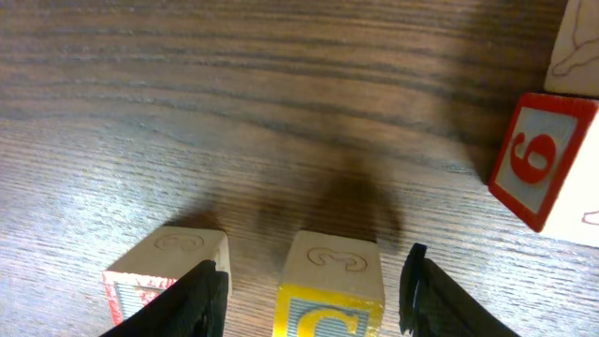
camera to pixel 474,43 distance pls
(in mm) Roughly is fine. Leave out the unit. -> 84
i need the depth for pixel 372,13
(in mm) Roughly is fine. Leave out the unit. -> 86
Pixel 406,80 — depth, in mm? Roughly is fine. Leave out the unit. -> 90
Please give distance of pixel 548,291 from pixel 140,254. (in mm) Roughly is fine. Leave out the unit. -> 139
